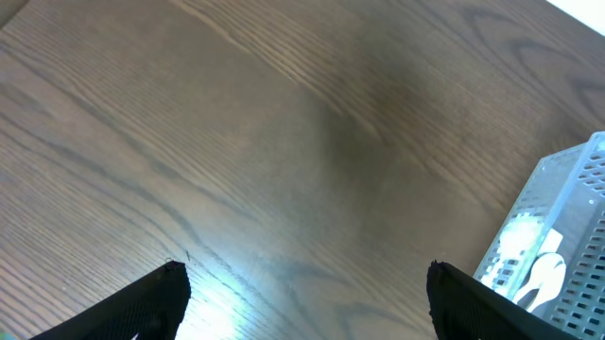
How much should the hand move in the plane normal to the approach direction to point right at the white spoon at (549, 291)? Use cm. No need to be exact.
right by 31cm / down by 24cm
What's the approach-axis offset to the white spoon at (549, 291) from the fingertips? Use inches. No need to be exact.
approx. 8in
